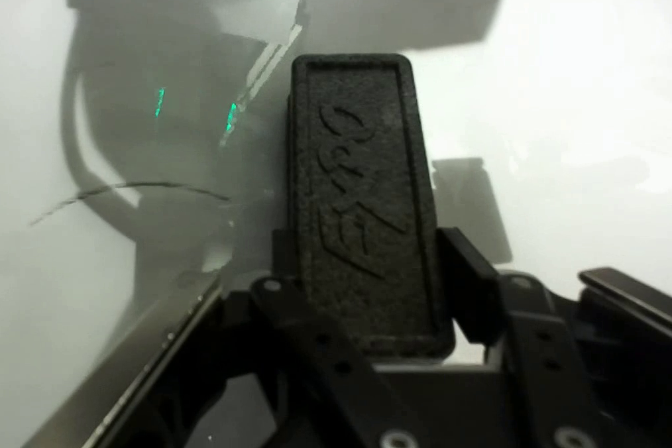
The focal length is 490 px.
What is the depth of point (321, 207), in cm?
15.6
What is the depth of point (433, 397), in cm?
8.9
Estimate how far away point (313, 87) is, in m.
0.178
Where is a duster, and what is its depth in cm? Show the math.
Position in the image: (371, 203)
Endpoints: (288, 218), (432, 197)
Span in pixels = √((432 - 288)² + (218 - 197)²) = 146 px
Physical span ≈ 4.7 cm
Depth = focal length · physical span / span in pixels = 490 · 4.7 / 146 = 15.8 cm
